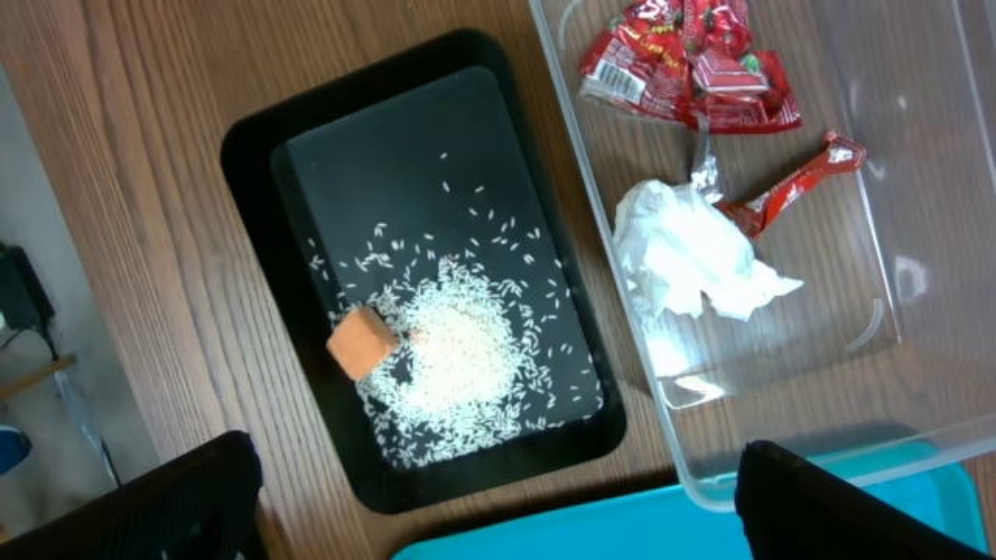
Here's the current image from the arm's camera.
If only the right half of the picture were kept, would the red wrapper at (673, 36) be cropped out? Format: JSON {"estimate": "no"}
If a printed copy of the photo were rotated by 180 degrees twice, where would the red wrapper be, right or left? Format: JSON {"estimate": "right"}
